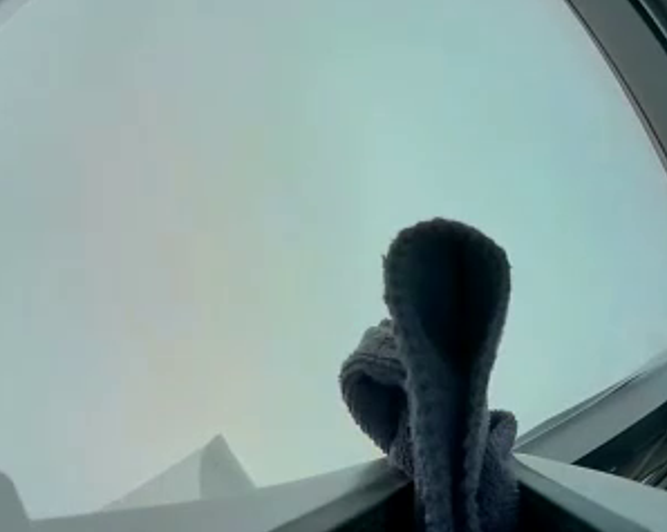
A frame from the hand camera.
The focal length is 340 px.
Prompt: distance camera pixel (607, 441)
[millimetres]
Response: 113 mm

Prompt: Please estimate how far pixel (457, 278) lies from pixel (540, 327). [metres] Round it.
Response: 0.15 m

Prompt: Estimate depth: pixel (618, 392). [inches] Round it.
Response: 6 in

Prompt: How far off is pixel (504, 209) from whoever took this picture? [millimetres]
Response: 205 mm

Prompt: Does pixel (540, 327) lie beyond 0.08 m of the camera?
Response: yes

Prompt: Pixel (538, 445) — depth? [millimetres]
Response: 150 mm

